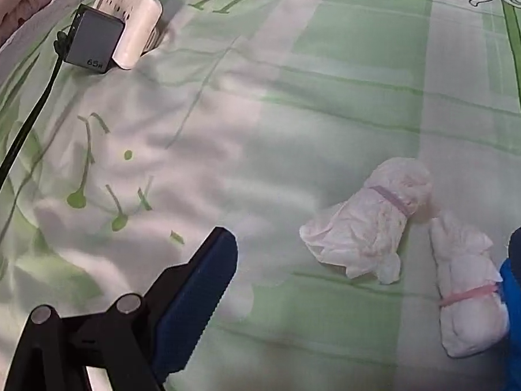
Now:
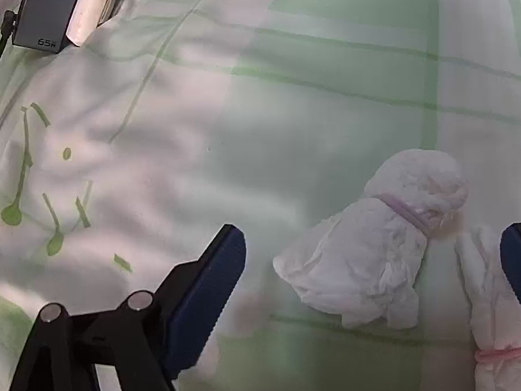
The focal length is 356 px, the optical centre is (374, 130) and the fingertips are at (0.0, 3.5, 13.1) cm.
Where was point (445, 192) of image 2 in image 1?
[419, 185]
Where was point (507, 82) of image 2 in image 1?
[478, 111]
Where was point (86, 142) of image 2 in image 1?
[146, 147]
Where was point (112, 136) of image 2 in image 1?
[169, 143]
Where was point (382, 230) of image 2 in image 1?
[375, 209]
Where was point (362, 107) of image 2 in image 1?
[362, 128]
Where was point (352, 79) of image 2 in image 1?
[355, 108]
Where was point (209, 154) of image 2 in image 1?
[246, 159]
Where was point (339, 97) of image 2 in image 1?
[345, 121]
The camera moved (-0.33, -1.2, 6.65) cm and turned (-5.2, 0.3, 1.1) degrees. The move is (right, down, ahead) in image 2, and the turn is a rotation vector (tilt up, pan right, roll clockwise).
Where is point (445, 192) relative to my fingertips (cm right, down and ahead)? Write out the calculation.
Same point in image 1: (419, 185)
Lens distortion: small
Corrected for the turn = (419, 185) rotated by (5.2, -0.3, -1.1) degrees = (417, 151)
Shift in y = 151 - 192 = -41 px
Pixels from centre = 151 - 130 = 21 px
Depth = (focal length * move down - pixels from centre * move ahead) / shift = (356 * (-1.2) - 21 * 6.65) / (-41) = (-427.2 - 139.65) / (-41) = -566.85 / (-41) = 13.8 cm
Right of the camera = (x - centre x) * depth / focal length = (445 - 374) * 13.8 / 356 = 2.8 cm
Down from the camera = (y - centre y) * depth / focal length = (192 - 130) * 13.8 / 356 = 2.4 cm
From the fingertips = (right, down, depth) - fingertips = (2.8, 2.4, 13.8) - (0.0, 3.5, 13.1) = (2.8, -1.1, 0.7) cm
Is that point where the fingertips would close? maybe
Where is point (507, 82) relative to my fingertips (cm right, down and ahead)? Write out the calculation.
Same point in image 1: (478, 111)
Lens distortion: too large to triangulate
Depth by eye ≈ 22.2 cm
Right of the camera ≈ 8.8 cm
Down from the camera ≈ -3.2 cm
From the fingertips = (right, down, depth) - fingertips = (8.8, -3.2, 22.2) - (0.0, 3.5, 13.1) = (8.8, -6.7, 9.1) cm
Is that point where the fingertips would close? no
